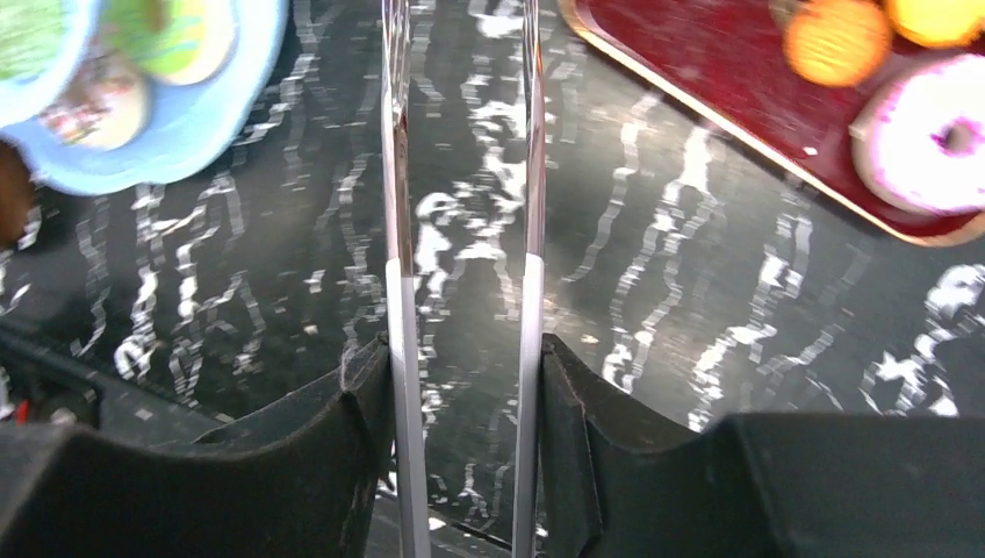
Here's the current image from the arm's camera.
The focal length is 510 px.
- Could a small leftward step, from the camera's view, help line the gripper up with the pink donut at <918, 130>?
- no
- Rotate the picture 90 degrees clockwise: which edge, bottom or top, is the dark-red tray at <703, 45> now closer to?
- bottom
